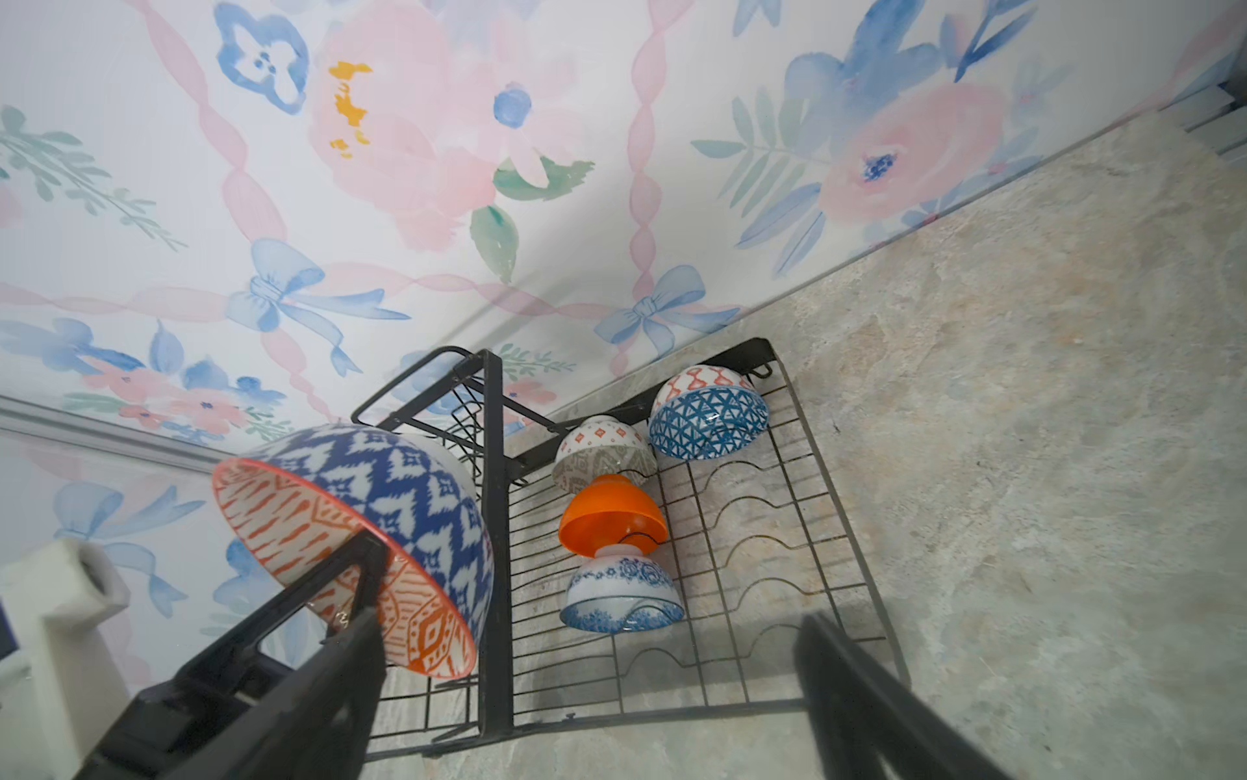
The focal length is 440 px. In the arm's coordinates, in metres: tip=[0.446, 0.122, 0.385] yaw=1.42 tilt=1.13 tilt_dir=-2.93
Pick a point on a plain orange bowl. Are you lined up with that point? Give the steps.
Plain orange bowl: at (612, 513)
Spot straight below the gripper: (861, 660)
Offset right in the picture ≈ -0.175 m
Offset up in the picture ≈ 0.122 m
Picture right, in the arm's axes = (cos(yaw), sin(yaw)) = (cos(1.42), sin(1.42)) = (0.150, 0.989)
Picture up, in the arm's axes = (-sin(yaw), cos(yaw)) = (-0.989, 0.150)
Move = offset right × picture right + offset up × picture up = -0.175 × (0.150, 0.989) + 0.122 × (-0.989, 0.150) = (-0.147, -0.155) m
Goal = tip + move = (0.446, 0.122) + (-0.147, -0.155) = (0.299, -0.033) m
Length of the move = √((-0.147)² + (-0.155)²) = 0.214 m
Lined up (within 0.02 m)? 0.214 ≥ 0.02, so no
